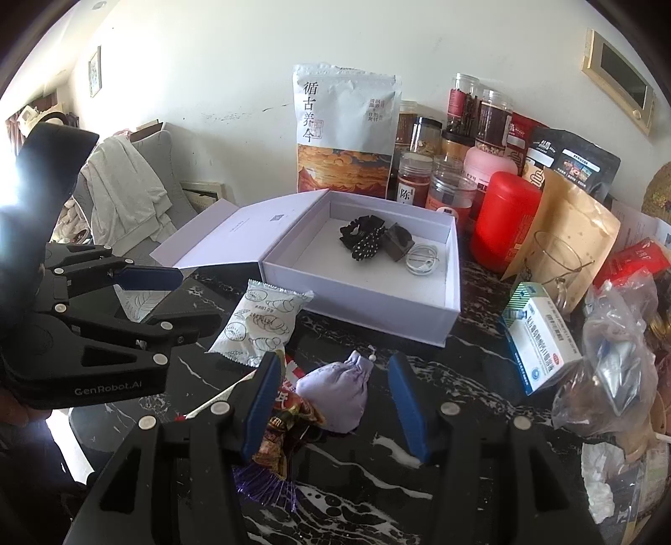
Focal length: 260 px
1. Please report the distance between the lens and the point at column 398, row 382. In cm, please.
10.0 cm
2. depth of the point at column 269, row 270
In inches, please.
11.6 in
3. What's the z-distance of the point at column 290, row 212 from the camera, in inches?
15.0 in
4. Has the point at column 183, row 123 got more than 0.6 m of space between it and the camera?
Yes
